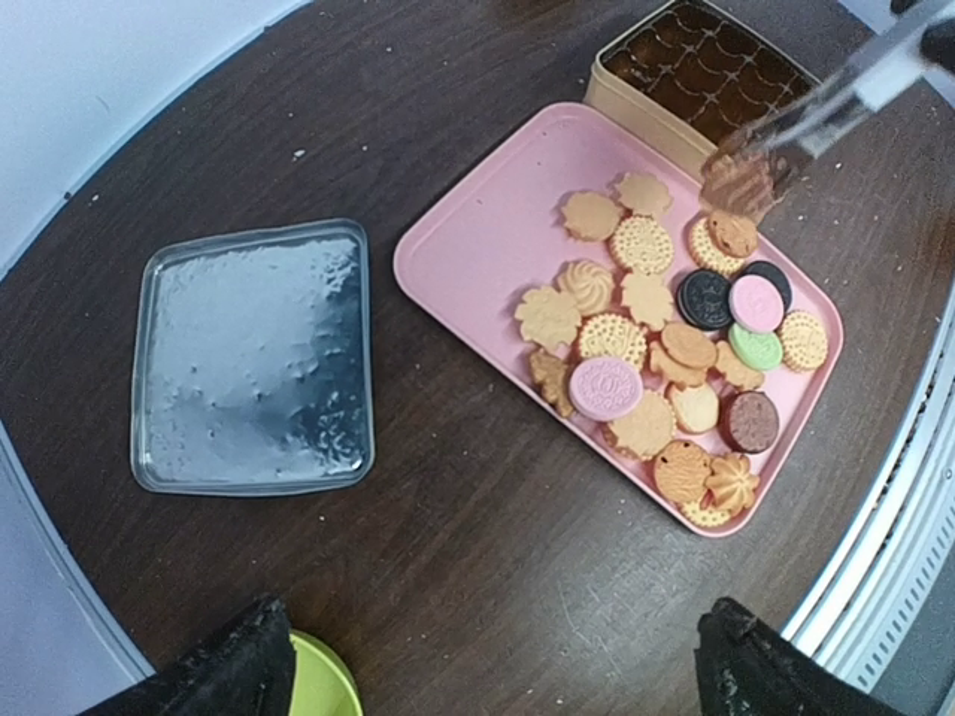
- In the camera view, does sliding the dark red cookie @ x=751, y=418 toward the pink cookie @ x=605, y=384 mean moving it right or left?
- Left.
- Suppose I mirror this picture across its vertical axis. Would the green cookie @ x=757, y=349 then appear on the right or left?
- Left.
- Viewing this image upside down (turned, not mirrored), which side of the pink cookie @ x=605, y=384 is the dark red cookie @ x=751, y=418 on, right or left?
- Left.
